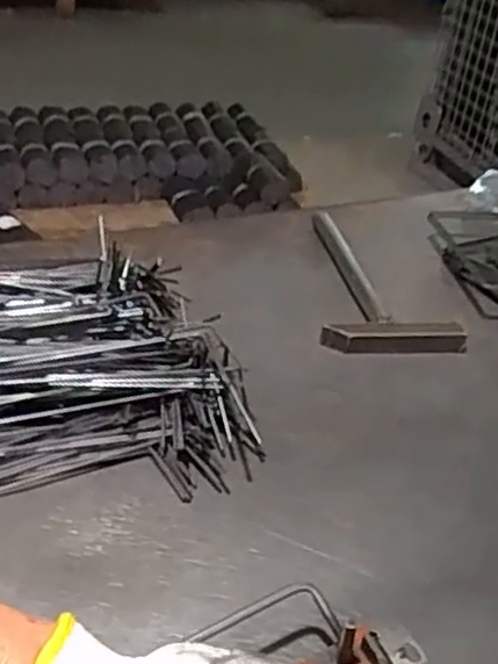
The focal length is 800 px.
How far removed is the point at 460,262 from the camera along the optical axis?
82.8 cm

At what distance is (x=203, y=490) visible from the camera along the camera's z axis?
544 millimetres

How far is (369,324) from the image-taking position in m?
0.690

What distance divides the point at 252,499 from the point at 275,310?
0.751 feet

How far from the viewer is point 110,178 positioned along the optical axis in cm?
221.1

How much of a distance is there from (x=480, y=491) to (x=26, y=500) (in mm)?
315

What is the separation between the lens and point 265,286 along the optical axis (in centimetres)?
77.4

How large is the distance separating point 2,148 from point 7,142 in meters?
0.025

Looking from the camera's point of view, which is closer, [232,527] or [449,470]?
[232,527]

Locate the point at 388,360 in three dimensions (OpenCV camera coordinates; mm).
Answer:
(119, 26, 687)

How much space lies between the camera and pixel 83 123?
2.414 metres

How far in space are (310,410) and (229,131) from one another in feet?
5.929

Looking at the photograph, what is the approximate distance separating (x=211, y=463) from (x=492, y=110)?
80.38 inches

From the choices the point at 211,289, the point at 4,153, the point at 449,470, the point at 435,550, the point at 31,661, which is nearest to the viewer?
the point at 31,661

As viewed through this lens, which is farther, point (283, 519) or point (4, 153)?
point (4, 153)

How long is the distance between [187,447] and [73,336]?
0.131m

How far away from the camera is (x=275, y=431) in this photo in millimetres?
608

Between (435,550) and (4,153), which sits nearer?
(435,550)

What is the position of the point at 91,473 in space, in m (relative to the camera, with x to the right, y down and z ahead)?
(-0.109, 0.098, 0.550)

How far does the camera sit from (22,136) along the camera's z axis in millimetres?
2198

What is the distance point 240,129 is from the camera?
2317 millimetres

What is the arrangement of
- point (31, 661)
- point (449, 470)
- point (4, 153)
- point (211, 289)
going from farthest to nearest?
point (4, 153), point (211, 289), point (449, 470), point (31, 661)

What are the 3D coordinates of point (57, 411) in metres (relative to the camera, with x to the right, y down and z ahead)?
(-0.134, 0.057, 0.566)
